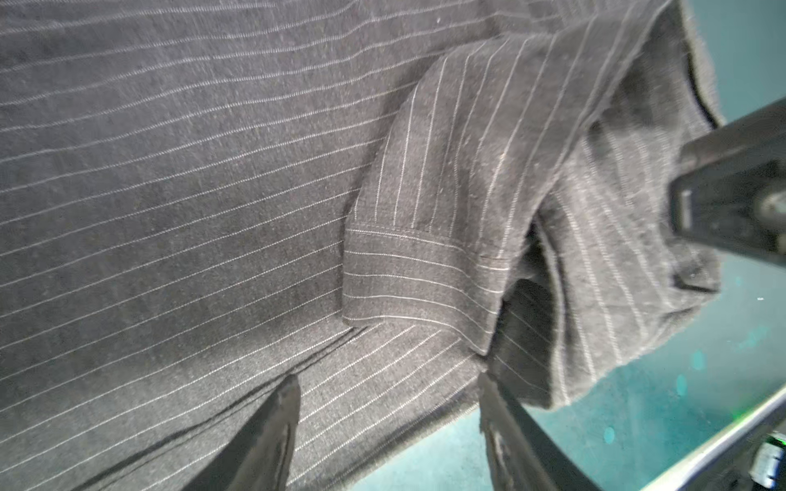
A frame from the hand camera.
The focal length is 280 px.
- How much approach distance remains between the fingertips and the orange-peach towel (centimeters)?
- orange-peach towel not found
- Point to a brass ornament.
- not in frame
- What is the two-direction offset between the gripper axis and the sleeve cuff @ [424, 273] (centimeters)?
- right by 2.1 cm and up by 0.3 cm
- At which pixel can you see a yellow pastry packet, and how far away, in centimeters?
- not in this picture
